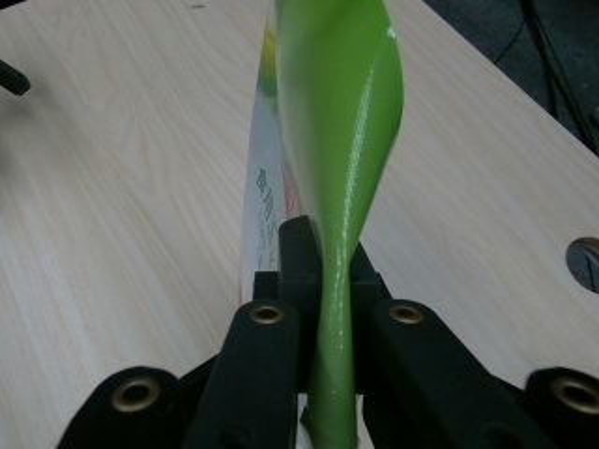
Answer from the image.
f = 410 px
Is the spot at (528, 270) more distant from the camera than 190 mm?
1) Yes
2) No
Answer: 1)
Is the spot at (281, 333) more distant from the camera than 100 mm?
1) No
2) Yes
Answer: 1)
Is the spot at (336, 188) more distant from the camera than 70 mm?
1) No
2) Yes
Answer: 2)
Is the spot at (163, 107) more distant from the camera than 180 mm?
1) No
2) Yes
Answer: 2)
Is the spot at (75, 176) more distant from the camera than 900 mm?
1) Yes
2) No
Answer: 2)
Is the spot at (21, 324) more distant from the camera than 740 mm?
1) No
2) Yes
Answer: 1)
